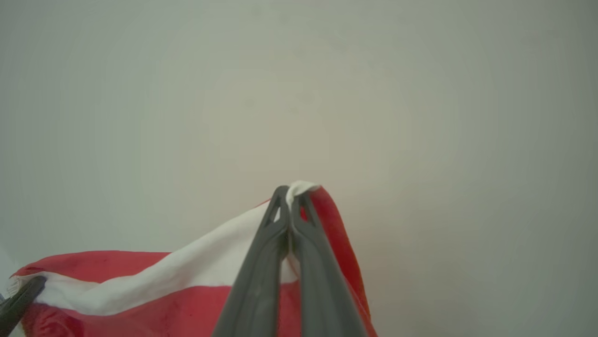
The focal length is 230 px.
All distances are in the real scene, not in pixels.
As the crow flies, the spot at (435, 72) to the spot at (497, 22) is 3.5 in.
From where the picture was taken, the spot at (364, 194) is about 12.5 in away.
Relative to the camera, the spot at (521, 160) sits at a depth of 9.9 in.
